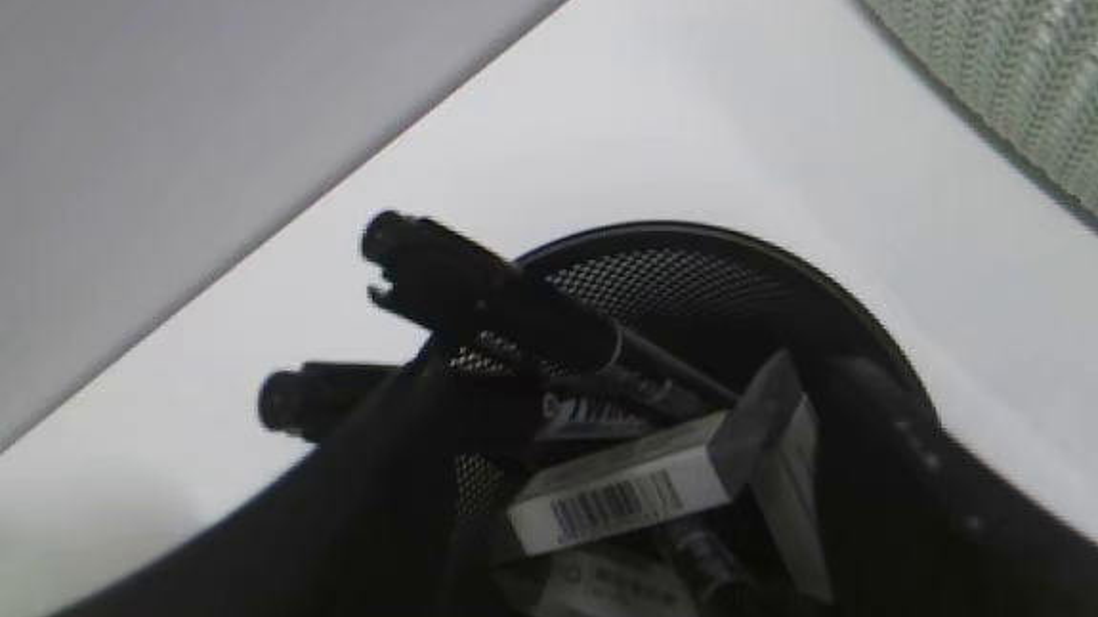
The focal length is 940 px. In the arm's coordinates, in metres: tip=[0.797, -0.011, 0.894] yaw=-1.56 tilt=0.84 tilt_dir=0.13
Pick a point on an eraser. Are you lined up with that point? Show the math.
Eraser: at (659, 476)
Going straight down, the gripper lands at: (648, 478)
Gap right in the image ≈ 0.002 m
Gap up in the image ≈ 0.000 m
Image right, in the arm's axes = (cos(yaw), sin(yaw)) = (cos(-1.56), sin(-1.56)) = (0.011, -1.000)
Image up, in the arm's axes = (-sin(yaw), cos(yaw)) = (1.000, 0.011)
Move = gap right × image right + gap up × image up = 0.002 × (0.011, -1.000) + 0.000 × (1.000, 0.011) = (0.000, -0.002) m
Target = tip + move = (0.797, -0.011) + (0.000, -0.002) = (0.797, -0.013) m
Length of the move = √(0.000² + (-0.002)²) = 0.002 m
Lined up (within 0.02 m)? 0.002 < 0.02, so yes
